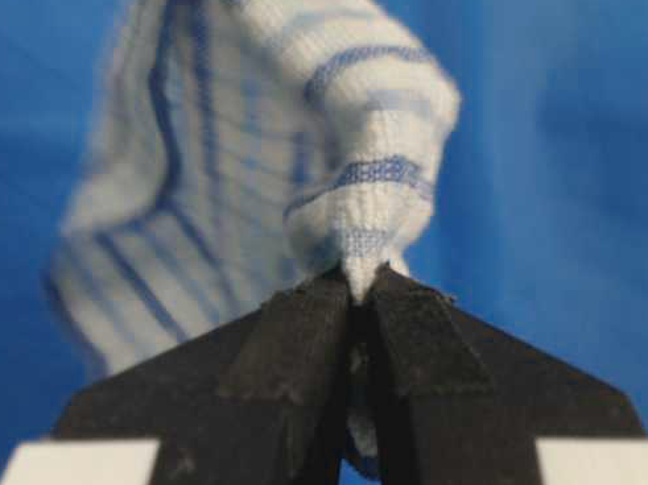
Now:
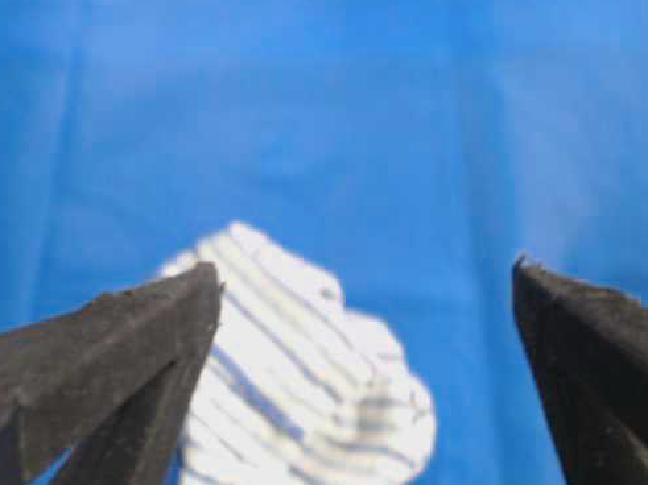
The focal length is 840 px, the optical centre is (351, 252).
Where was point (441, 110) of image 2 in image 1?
out of view
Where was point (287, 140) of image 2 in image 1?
out of view
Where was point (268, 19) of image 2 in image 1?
out of view
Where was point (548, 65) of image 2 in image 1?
out of view
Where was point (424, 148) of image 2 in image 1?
out of view
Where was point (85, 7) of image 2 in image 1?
out of view
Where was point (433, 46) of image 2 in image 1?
out of view
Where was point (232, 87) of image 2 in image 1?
out of view
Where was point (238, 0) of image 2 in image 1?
out of view
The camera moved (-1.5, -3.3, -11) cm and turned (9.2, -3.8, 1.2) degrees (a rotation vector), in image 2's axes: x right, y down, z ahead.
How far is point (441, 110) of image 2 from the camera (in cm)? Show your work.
Same point in image 1: out of view, so can't triangulate
Depth ≈ 57.9 cm
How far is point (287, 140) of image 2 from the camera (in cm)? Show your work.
Same point in image 1: out of view, so can't triangulate
Depth ≈ 56.9 cm
